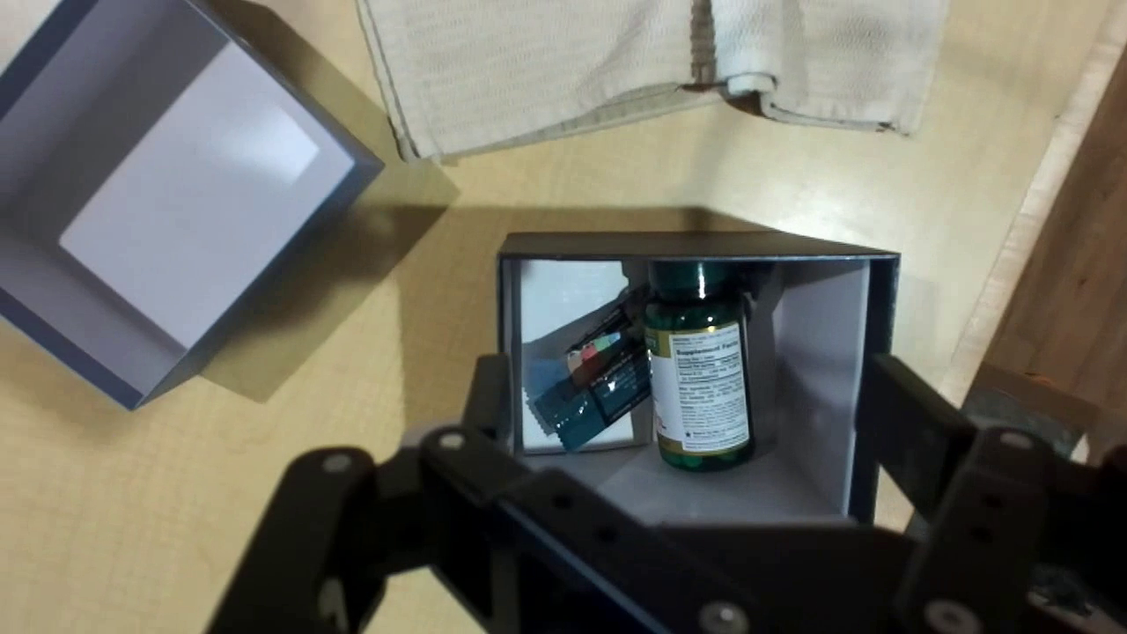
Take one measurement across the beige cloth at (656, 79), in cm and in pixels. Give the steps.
Real span ≈ 28.0 cm
Opposite edges: (379, 79), (930, 79)
Span in the image = 930 - 379 = 551 px
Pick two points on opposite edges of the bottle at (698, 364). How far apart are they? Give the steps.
Real span ≈ 4.6 cm
Opposite edges: (651, 368), (744, 361)
Span in the image = sqrt((744 - 651)^2 + (368 - 361)^2) = 93 px
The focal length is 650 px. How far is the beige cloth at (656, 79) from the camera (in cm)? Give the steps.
Depth = focal length * real span / span in the image = 650 * 28.0 / 551 = 33.0 cm
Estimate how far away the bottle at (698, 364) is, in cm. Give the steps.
Depth = focal length * real span / span in the image = 650 * 4.6 / 93 = 32.2 cm
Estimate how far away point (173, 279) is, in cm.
33.8
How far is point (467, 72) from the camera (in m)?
0.32
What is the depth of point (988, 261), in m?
0.37
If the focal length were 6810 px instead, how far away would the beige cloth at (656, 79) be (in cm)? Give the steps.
Depth = focal length * real span / span in the image = 6810 * 28.0 / 551 = 346.1 cm
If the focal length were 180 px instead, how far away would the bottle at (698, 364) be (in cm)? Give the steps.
Depth = focal length * real span / span in the image = 180 * 4.6 / 93 = 8.9 cm
